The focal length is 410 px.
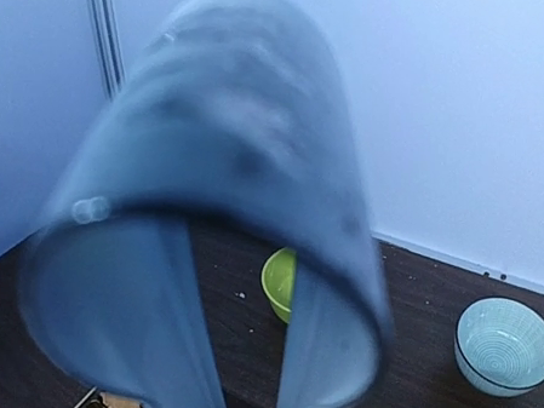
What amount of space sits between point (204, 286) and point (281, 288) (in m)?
0.099

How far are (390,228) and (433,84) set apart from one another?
0.707 ft

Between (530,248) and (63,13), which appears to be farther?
(63,13)

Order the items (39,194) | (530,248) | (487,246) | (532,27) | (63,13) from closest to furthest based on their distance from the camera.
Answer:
1. (532,27)
2. (530,248)
3. (487,246)
4. (63,13)
5. (39,194)

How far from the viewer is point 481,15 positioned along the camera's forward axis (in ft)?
1.228

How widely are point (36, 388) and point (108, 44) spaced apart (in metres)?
0.573

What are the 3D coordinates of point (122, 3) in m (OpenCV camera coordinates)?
(-0.249, -0.345, 0.611)

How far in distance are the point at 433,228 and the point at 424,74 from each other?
20.9 cm

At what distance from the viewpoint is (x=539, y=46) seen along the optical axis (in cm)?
35.6

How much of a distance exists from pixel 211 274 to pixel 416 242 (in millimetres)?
287

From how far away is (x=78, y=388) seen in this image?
36.4cm

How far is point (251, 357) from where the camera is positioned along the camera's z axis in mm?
406

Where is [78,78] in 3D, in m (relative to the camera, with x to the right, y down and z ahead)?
(-0.339, -0.224, 0.646)

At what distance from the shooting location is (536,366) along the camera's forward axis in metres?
0.328

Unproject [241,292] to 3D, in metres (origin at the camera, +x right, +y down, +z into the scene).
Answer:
(-0.036, 0.106, 0.484)

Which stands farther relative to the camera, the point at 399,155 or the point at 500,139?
the point at 399,155

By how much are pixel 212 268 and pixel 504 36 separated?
0.446m

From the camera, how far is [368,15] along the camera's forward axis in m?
0.442

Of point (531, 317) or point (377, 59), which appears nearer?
point (531, 317)

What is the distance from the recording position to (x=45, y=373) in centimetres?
37.5

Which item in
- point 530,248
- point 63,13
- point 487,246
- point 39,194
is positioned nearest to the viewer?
point 530,248

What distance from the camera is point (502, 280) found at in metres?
0.482

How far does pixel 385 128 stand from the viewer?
504mm
